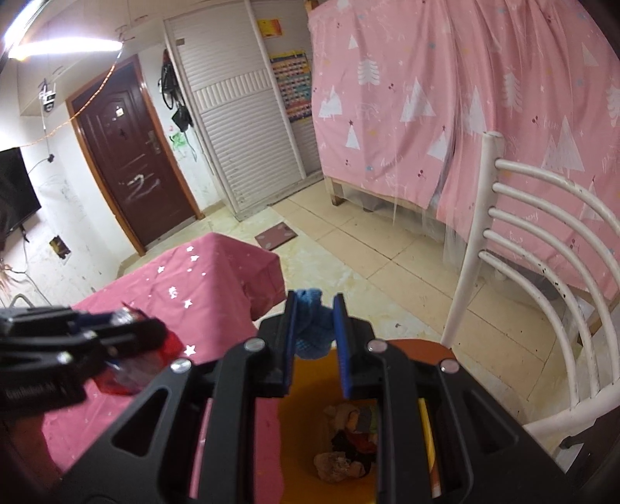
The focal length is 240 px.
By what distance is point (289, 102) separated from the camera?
1.890 meters

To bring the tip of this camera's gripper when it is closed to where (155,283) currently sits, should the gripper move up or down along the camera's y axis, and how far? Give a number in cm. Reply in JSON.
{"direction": "down", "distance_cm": 2.4}

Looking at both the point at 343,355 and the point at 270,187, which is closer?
the point at 343,355

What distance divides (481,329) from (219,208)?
259.1cm

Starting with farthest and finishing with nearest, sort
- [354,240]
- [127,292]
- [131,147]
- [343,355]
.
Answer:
[131,147] → [354,240] → [127,292] → [343,355]

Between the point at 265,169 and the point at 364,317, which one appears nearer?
the point at 364,317

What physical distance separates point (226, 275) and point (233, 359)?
272 millimetres

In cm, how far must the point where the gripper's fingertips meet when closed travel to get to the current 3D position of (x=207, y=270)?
22.3

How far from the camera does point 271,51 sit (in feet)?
5.152

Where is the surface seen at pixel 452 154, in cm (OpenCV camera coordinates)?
(62.4, -40.8, 88.9)

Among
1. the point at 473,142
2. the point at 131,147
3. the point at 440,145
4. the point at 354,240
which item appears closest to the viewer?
the point at 473,142

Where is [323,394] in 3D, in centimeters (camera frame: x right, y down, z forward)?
(1.6, 25.7, 35.3)

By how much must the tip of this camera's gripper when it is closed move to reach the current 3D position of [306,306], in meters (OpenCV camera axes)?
(-0.005, -0.006, -0.014)

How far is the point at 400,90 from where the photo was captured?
3.113 feet

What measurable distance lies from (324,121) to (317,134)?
12.2 cm

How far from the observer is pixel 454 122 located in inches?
31.79

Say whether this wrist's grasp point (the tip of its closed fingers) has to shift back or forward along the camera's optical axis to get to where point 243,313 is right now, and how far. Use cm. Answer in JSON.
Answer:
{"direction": "forward", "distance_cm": 18.2}

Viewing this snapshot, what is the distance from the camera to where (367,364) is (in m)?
0.073

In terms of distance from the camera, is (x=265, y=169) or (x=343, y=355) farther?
(x=265, y=169)

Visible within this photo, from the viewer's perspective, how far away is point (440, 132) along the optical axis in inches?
35.55

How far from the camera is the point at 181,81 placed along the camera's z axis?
1.299 metres

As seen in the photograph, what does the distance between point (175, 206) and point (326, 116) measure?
1861mm

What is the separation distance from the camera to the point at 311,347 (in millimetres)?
116

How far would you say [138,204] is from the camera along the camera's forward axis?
6.620 feet

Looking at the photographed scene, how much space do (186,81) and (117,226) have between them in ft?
5.492

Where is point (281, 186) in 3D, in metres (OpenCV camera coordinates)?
(-0.304, -0.546, 2.187)

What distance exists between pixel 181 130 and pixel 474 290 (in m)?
2.289
